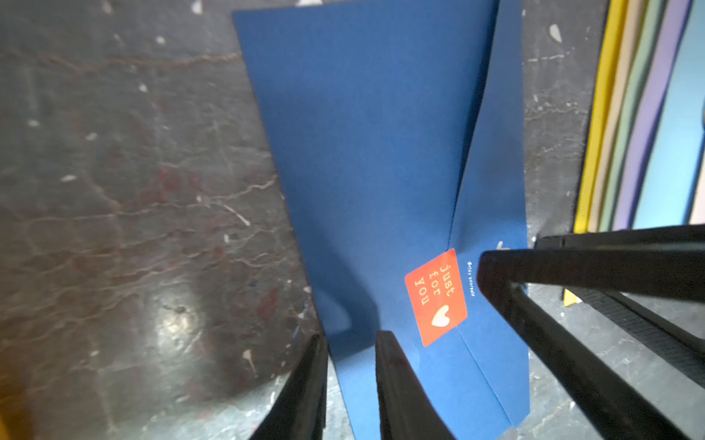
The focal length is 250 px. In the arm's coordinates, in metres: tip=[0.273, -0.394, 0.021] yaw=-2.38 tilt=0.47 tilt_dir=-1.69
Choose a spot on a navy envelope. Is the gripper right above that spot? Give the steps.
Navy envelope: pixel (387, 83)
Going straight down, the gripper lands at: (348, 342)
Gap right in the image ≈ 0.015 m
Gap up in the image ≈ 0.092 m
Image right, in the arm's axes = (cos(yaw), sin(yaw)) = (cos(-2.38), sin(-2.38)) = (-0.724, -0.690)
Image up, in the arm's axes = (-sin(yaw), cos(yaw)) = (0.690, -0.724)
Move = gap right × image right + gap up × image up = 0.015 × (-0.724, -0.690) + 0.092 × (0.690, -0.724) = (0.053, -0.077) m
Target = tip + move = (0.273, -0.394) + (0.053, -0.077) = (0.326, -0.471) m
Length of the move = √(0.053² + (-0.077)²) = 0.093 m
Lined up (within 0.02 m)? 0.093 ≥ 0.02, so no
